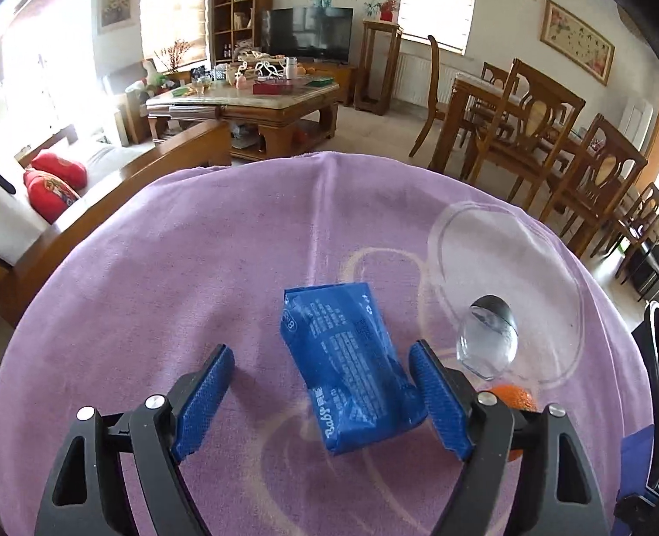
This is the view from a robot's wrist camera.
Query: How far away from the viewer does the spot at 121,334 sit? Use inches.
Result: 4.6
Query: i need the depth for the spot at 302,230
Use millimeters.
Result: 178
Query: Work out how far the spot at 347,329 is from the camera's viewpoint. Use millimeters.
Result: 109
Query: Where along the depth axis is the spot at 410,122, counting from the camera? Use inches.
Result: 101.7
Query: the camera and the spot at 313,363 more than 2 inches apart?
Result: Yes
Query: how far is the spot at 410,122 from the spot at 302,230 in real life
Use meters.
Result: 3.021
